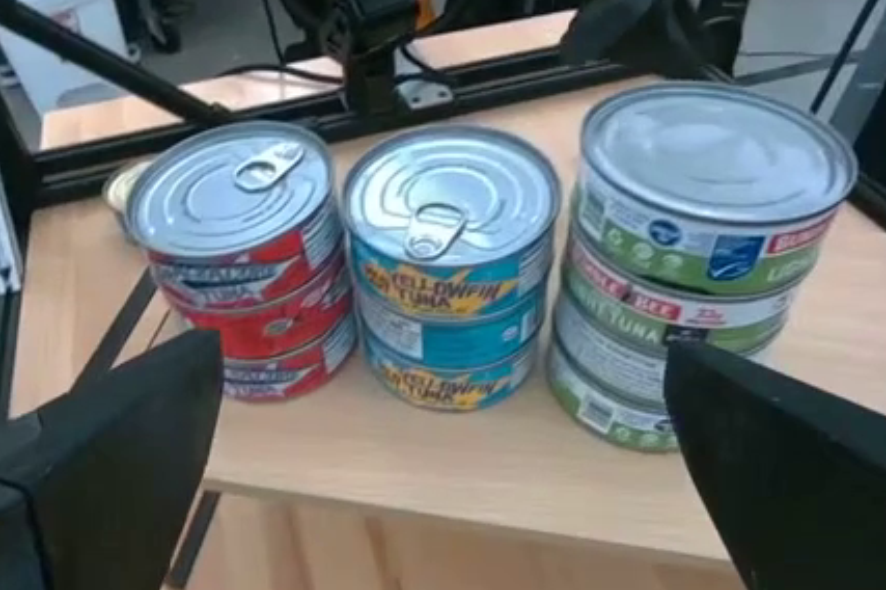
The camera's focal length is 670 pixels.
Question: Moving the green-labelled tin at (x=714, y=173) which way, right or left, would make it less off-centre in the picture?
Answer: left

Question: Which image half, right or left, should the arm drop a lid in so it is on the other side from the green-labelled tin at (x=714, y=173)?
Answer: left

